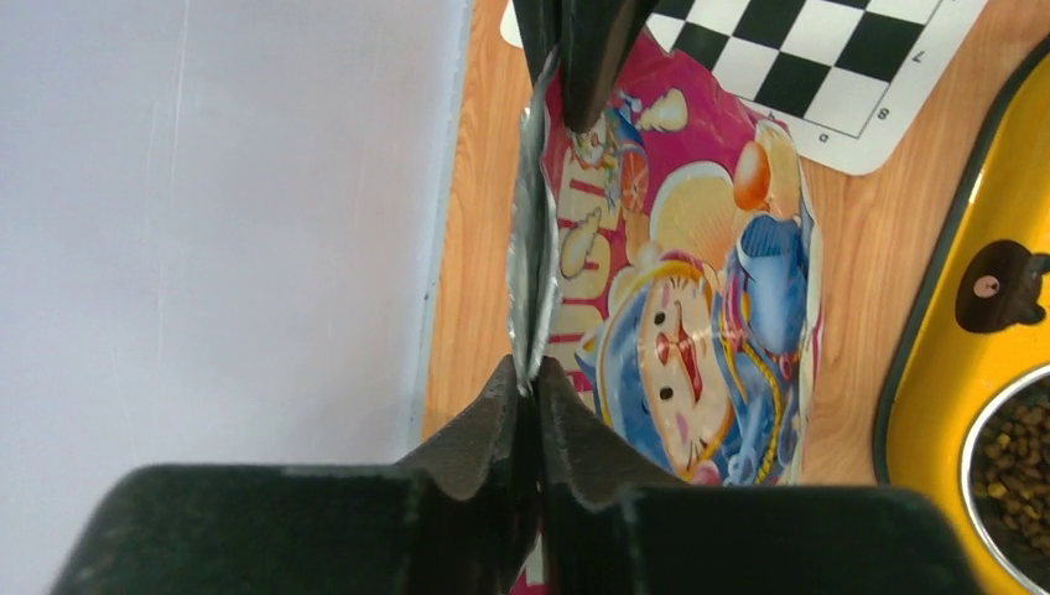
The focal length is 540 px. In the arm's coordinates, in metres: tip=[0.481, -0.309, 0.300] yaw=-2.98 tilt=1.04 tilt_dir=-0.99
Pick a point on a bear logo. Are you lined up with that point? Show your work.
Bear logo: pixel (1001, 288)
Going straight down, the gripper lands at: (748, 335)
Gap right in the image ≈ 0.136 m
Gap up in the image ≈ 0.031 m
Image right, in the arm's axes = (cos(yaw), sin(yaw)) = (cos(-2.98), sin(-2.98)) = (-0.987, -0.161)
Image up, in the arm's axes = (-sin(yaw), cos(yaw)) = (0.161, -0.987)
Move = gap right × image right + gap up × image up = 0.136 × (-0.987, -0.161) + 0.031 × (0.161, -0.987) = (-0.129, -0.052) m
Target = tip + move = (0.481, -0.309) + (-0.129, -0.052) = (0.352, -0.361) m
Length of the move = √((-0.129)² + (-0.052)²) = 0.139 m
Lined up (within 0.02 m)? 0.139 ≥ 0.02, so no
